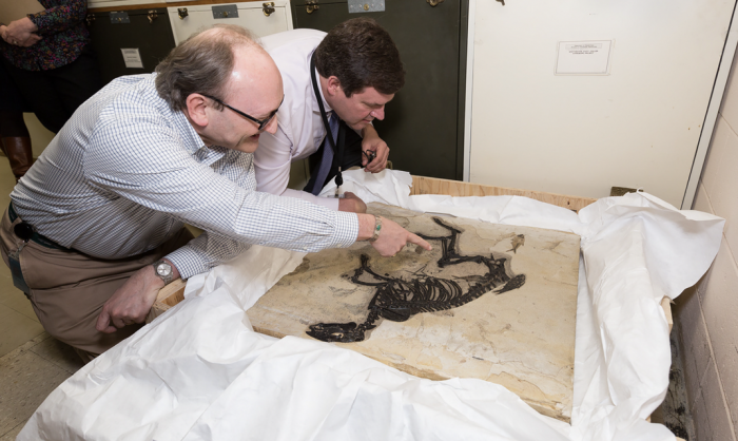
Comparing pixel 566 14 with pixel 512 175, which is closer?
pixel 566 14

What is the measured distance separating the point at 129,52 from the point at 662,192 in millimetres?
3037

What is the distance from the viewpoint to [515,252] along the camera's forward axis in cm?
151

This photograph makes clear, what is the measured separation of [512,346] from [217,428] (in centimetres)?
71

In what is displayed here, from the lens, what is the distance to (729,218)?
1253mm

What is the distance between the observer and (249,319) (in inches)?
48.8

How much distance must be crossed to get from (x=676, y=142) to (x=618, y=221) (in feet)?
1.60

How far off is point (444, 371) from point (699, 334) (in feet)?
3.06

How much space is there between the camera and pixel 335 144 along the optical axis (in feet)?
5.99

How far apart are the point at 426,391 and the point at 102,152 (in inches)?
35.7

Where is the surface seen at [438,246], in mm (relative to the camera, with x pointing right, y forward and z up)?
(252, 1581, -94)

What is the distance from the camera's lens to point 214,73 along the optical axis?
1.00 metres

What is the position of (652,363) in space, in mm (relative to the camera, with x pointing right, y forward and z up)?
(587, 901, -296)

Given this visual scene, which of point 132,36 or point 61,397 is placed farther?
point 132,36

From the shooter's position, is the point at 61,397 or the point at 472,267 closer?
the point at 61,397

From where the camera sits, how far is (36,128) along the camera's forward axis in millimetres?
3695

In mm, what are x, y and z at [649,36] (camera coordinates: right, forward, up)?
(1002, 1549, 656)

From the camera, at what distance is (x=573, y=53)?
1.67 m

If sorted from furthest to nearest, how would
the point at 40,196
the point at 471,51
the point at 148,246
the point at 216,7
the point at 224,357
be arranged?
1. the point at 216,7
2. the point at 471,51
3. the point at 148,246
4. the point at 40,196
5. the point at 224,357

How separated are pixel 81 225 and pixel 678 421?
1.94m

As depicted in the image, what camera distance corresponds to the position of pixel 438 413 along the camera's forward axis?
2.72 feet

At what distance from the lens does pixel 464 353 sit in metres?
1.08

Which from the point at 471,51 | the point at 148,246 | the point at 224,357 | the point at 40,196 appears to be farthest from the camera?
the point at 471,51
